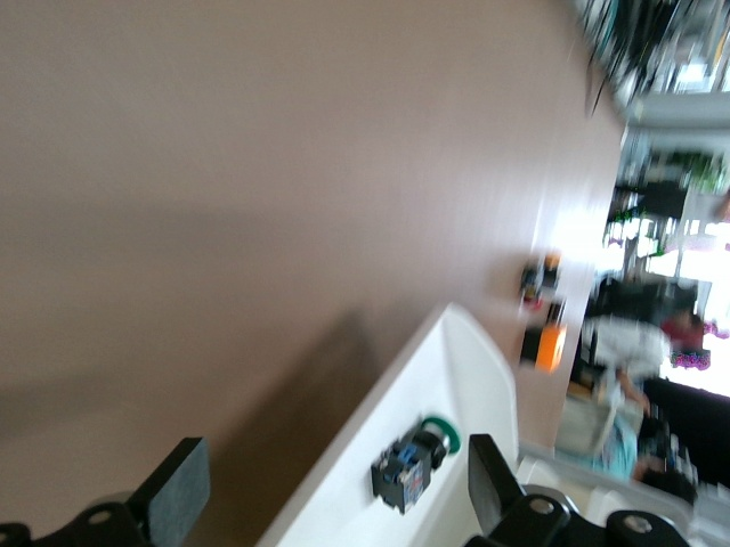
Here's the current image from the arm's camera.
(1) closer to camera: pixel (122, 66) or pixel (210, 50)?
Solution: pixel (122, 66)
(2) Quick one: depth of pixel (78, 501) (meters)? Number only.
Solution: 0.239
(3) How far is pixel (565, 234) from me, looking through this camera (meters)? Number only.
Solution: 1.037
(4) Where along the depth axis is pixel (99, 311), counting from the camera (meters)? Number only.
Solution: 0.228
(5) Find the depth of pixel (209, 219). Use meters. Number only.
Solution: 0.269
